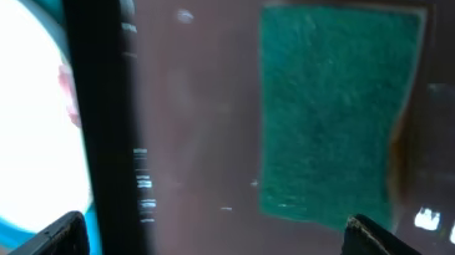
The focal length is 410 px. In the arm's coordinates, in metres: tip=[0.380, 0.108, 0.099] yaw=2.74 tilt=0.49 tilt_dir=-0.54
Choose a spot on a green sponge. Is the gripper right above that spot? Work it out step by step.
Green sponge: pixel (335, 113)
Where the gripper would land: (307, 113)
Offset right in the picture: about 0.010 m
Offset up in the picture: about 0.002 m
Picture right, in the arm's axes = (cos(yaw), sin(yaw)) = (cos(2.74), sin(2.74)) = (-0.920, 0.391)
Picture up, in the arm's axes = (-sin(yaw), cos(yaw)) = (-0.391, -0.920)
Move = offset right * picture right + offset up * picture up = 0.010 * (-0.920, 0.391) + 0.002 * (-0.391, -0.920) = (-0.010, 0.002) m
Target = tip + move = (0.380, 0.108) + (-0.010, 0.002) = (0.370, 0.110) m
Distance to move = sqrt((-0.010)^2 + 0.002^2) = 0.010 m
Lined up (within 0.02 m)? 0.010 < 0.02, so yes
